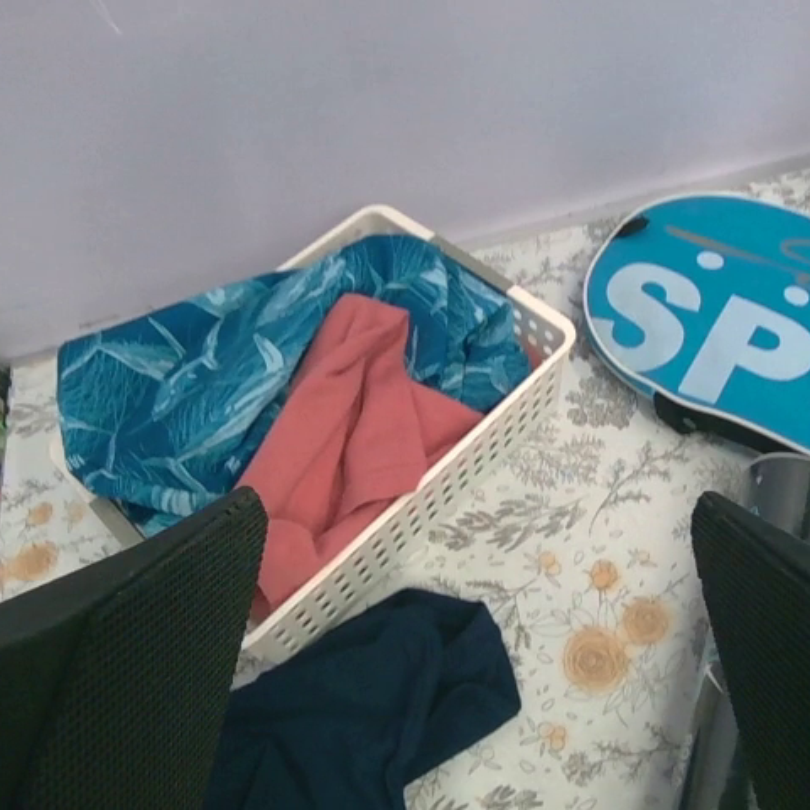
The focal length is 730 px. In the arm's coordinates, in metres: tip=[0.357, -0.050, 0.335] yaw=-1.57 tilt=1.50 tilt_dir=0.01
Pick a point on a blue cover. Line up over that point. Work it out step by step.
Blue cover: at (758, 319)
Spot straight below the gripper: (518, 776)
Offset right in the picture ~ 0.184 m
Offset up in the picture ~ 0.298 m
Picture right, in the arm's axes = (cos(yaw), sin(yaw)) = (cos(-1.57), sin(-1.57)) = (0.001, -1.000)
Picture up, in the arm's axes = (-sin(yaw), cos(yaw)) = (1.000, 0.001)
Move = offset right * picture right + offset up * picture up = 0.184 * (0.001, -1.000) + 0.298 * (1.000, 0.001) = (0.298, -0.184) m
New position = tip + move = (0.357, -0.050) + (0.298, -0.184) = (0.655, -0.234) m
Length of the move = sqrt(0.298**2 + (-0.184)**2) = 0.350 m
Already lined up (within 0.02 m)? 0.350 >= 0.02, so no
